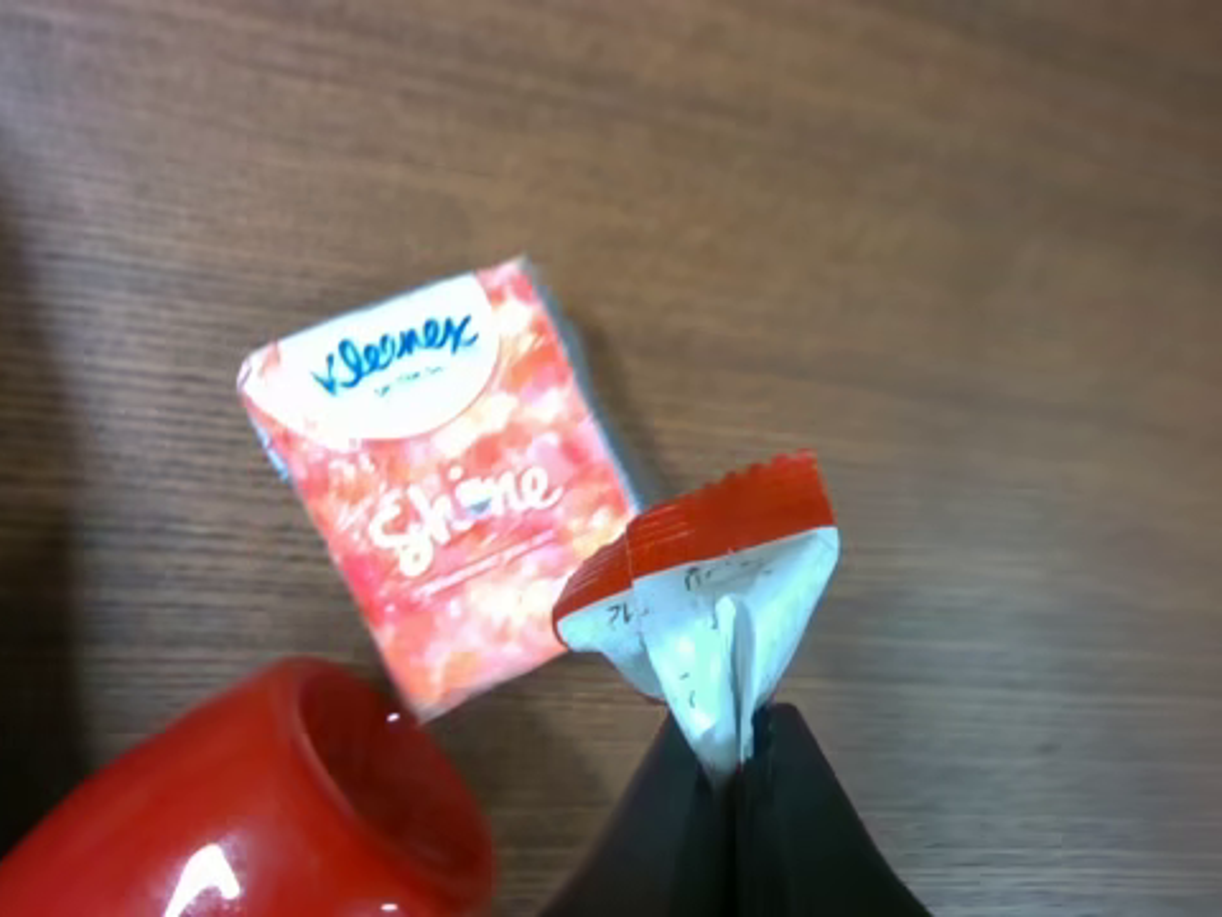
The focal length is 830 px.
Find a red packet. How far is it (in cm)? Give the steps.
Pixel: (421, 406)
Opposite edges: (375, 307), (546, 660)
Span in pixels = sqrt((546 - 375)^2 + (660 - 307)^2) = 392 px
Real span ≈ 7.1 cm
Distance = focal length * real span / span in pixels = 830 * 7.1 / 392 = 15.0 cm
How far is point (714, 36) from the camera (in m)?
0.202
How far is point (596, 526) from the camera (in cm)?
15.2
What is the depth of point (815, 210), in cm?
20.7
